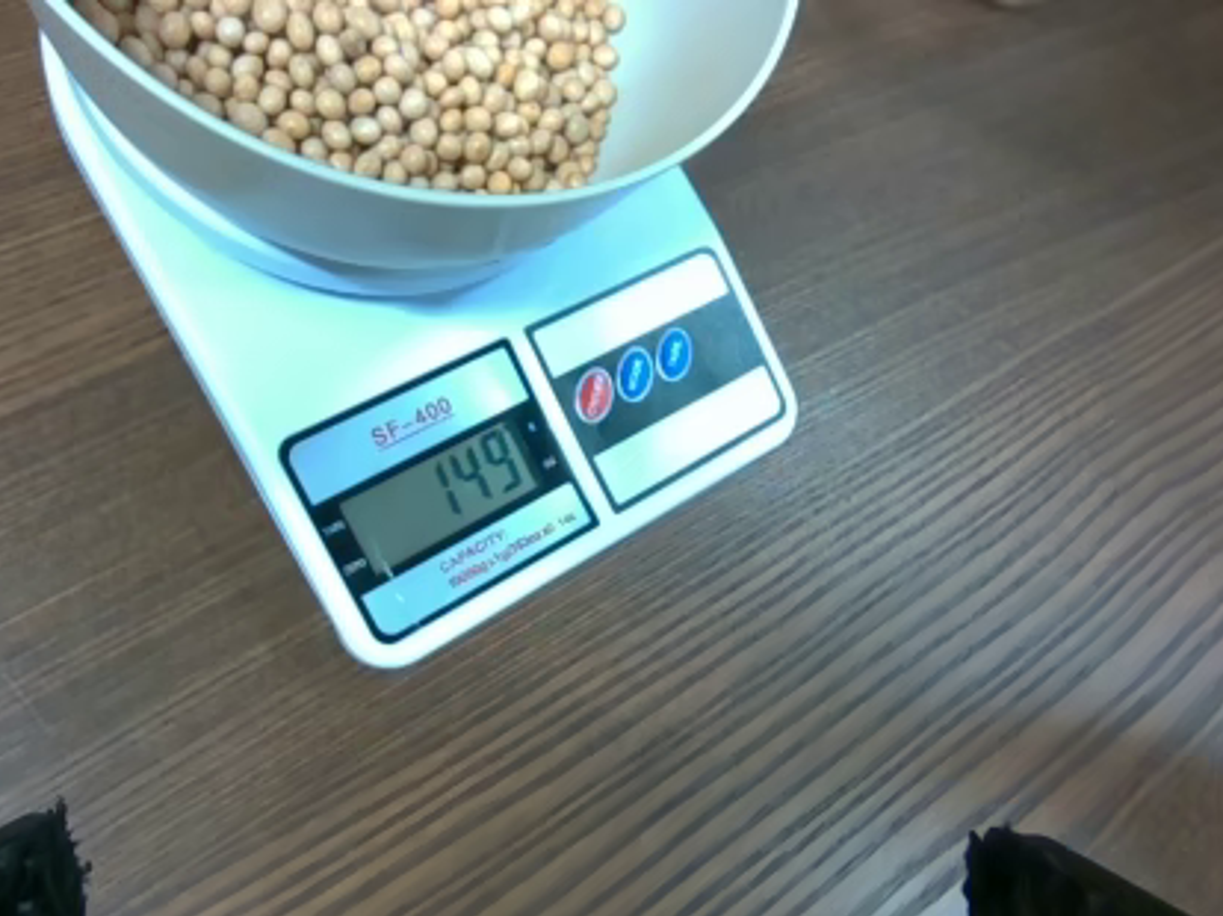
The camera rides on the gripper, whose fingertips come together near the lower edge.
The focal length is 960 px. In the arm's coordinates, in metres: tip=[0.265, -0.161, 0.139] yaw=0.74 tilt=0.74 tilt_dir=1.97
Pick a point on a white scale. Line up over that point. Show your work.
White scale: pixel (477, 426)
Going straight down, the gripper lands at: (359, 803)
Error right in the image ≈ 0.023 m
Error up in the image ≈ 0.094 m
Image right, in the arm's axes = (cos(yaw), sin(yaw)) = (cos(0.74), sin(0.74)) = (0.738, 0.674)
Image up, in the arm's axes = (-sin(yaw), cos(yaw)) = (-0.674, 0.738)
Move = error right × image right + error up × image up = 0.023 × (0.738, 0.674) + 0.094 × (-0.674, 0.738) = (-0.046, 0.085) m
Target = tip + move = (0.265, -0.161) + (-0.046, 0.085) = (0.219, -0.076) m
Distance to move = √((-0.046)² + 0.085²) = 0.097 m
Lined up already (within 0.02 m)? 0.097 ≥ 0.02, so no
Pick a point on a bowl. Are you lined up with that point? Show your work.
Bowl: pixel (701, 48)
Going straight down, the gripper lands at: (359, 803)
Error right in the image ≈ 0.059 m
Error up in the image ≈ 0.173 m
Image right, in the arm's axes = (cos(yaw), sin(yaw)) = (cos(0.74), sin(0.74)) = (0.738, 0.674)
Image up, in the arm's axes = (-sin(yaw), cos(yaw)) = (-0.674, 0.738)
Move = error right × image right + error up × image up = 0.059 × (0.738, 0.674) + 0.173 × (-0.674, 0.738) = (-0.073, 0.167) m
Target = tip + move = (0.265, -0.161) + (-0.073, 0.167) = (0.192, 0.006) m
Distance to move = √((-0.073)² + 0.167²) = 0.182 m
Lined up (within 0.02 m)? 0.182 ≥ 0.02, so no
